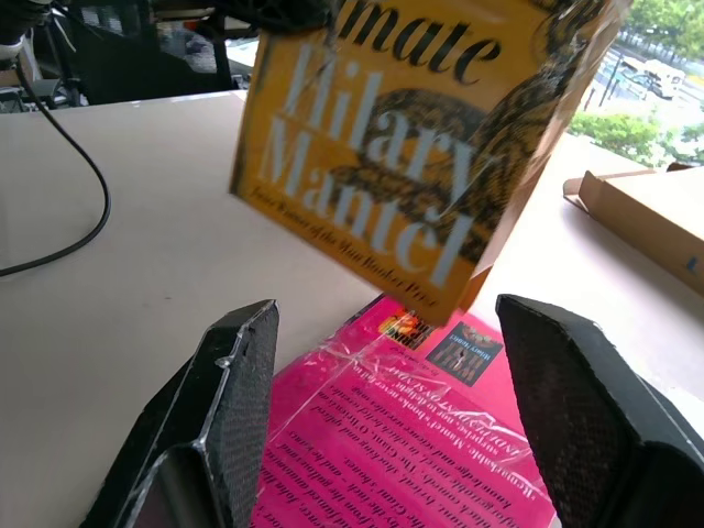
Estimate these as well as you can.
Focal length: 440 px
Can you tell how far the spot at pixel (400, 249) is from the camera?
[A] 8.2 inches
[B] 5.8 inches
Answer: A
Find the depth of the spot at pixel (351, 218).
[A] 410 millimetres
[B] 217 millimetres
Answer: B
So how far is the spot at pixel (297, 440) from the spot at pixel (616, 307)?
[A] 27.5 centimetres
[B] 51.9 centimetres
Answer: A
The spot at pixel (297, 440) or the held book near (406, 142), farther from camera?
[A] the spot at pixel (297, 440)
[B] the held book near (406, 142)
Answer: A
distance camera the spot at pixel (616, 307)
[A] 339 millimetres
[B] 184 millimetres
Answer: A
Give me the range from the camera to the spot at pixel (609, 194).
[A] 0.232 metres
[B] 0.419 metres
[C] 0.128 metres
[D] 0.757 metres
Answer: B
